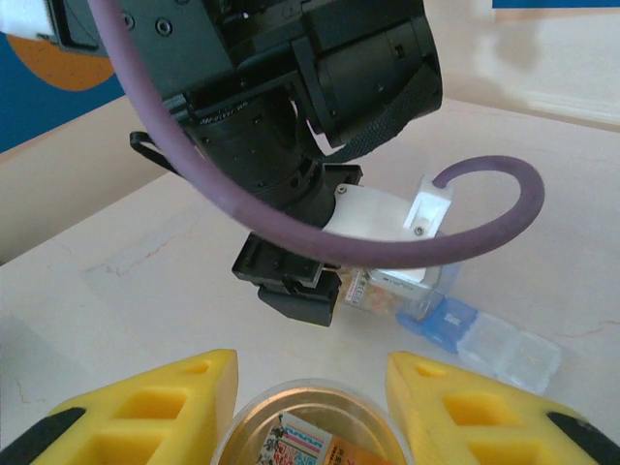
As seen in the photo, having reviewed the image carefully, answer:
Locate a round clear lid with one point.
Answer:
[310, 431]

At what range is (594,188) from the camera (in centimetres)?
38.6

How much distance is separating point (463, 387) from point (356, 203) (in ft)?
0.58

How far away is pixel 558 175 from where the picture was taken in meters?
0.41

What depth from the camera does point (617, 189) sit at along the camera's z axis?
37.7 centimetres

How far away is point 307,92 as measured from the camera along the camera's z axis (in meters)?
0.17

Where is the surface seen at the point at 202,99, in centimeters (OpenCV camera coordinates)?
(-4.7, -6.0, 17.0)

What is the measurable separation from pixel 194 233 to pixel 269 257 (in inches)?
11.26

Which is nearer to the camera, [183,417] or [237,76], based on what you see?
[183,417]

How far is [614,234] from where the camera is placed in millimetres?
339

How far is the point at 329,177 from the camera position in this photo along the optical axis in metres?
0.27

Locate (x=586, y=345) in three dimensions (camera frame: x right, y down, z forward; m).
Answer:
(0.204, 0.083, 0.276)

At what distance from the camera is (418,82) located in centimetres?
16.3

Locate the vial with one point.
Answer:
(384, 291)

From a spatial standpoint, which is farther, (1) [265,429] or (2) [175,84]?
(2) [175,84]

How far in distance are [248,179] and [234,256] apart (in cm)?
26.5

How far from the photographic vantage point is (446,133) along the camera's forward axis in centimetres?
53.4

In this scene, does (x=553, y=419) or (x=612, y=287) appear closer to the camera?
(x=553, y=419)

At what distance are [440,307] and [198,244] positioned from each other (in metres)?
0.31
